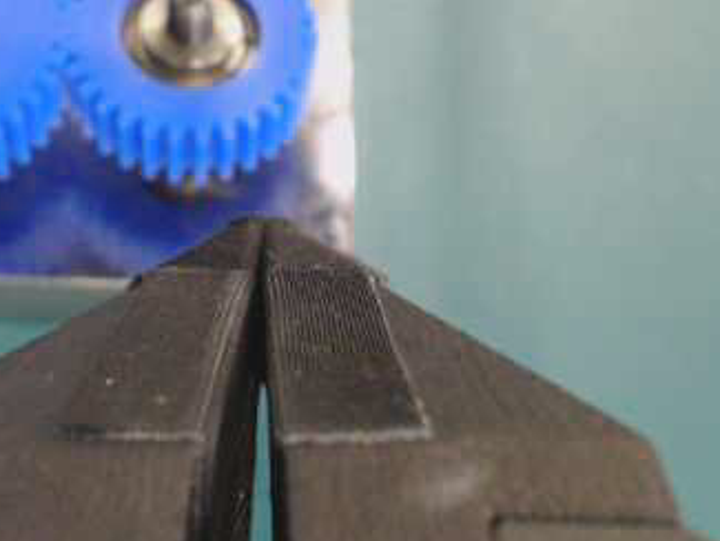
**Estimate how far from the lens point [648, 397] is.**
~38.5 centimeters

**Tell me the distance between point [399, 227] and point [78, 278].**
~9.4 centimeters

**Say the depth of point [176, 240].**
~37.1 centimeters

